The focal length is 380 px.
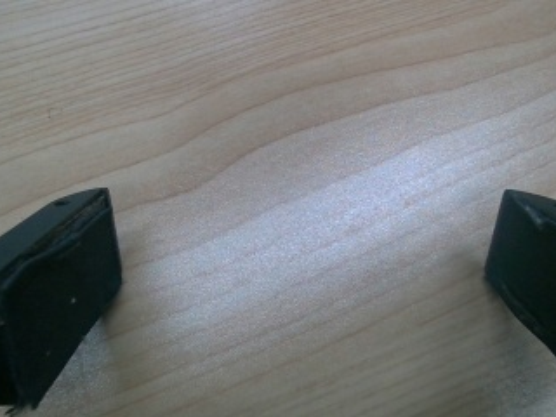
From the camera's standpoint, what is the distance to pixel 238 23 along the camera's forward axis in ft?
0.427

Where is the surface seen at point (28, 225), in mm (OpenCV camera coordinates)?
(-45, 3, 67)

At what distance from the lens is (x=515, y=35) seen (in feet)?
0.433

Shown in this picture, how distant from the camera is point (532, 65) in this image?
0.127 metres

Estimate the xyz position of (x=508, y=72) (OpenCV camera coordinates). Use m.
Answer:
(0.078, -0.046, 0.126)

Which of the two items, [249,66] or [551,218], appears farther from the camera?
[249,66]

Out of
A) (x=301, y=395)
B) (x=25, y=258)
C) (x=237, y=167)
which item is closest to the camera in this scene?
(x=25, y=258)

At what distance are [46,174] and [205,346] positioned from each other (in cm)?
6.8

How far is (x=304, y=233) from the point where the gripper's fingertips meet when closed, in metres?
0.009

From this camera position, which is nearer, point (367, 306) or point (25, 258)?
point (25, 258)

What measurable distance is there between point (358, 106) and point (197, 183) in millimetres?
56

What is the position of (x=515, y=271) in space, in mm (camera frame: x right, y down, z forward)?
(51, 14, 80)

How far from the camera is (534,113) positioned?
0.121m

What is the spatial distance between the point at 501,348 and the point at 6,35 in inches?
7.00

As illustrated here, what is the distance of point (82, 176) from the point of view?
108 mm

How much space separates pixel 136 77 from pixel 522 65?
0.129m

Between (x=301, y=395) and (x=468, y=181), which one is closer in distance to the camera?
(x=301, y=395)

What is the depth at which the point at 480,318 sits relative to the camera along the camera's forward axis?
9.8 centimetres

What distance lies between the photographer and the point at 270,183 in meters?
0.109

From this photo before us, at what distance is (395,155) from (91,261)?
8.7 centimetres

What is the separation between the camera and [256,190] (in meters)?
0.109

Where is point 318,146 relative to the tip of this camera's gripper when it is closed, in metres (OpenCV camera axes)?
(0.002, -0.021, 0.002)

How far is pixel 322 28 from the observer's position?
130 millimetres

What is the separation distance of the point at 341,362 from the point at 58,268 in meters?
0.067

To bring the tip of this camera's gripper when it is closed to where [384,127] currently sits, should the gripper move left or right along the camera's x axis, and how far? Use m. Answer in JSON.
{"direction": "right", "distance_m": 0.023}

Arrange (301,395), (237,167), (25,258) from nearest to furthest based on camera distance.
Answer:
(25,258), (301,395), (237,167)

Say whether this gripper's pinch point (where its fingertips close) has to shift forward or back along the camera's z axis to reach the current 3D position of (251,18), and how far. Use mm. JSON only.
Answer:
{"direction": "forward", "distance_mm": 20}
